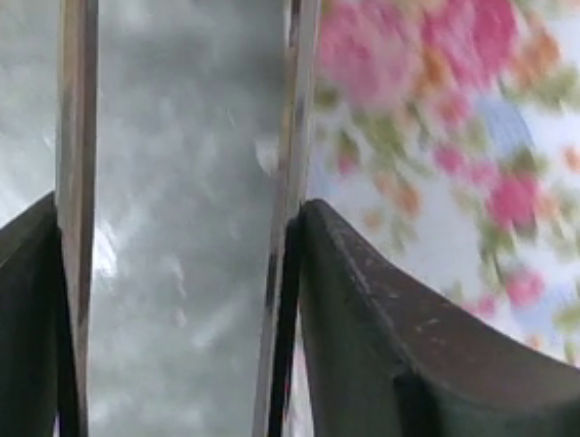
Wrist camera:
Measured from the camera, is the point at (568, 300) farther than the point at (193, 11)?
Yep.
How far does the camera sit from the point at (503, 169), in m? Leave out the unit.
0.259
Let me check the distance from the point at (503, 169) to the point at (568, 300). Use m. Leave out the unit.
0.051
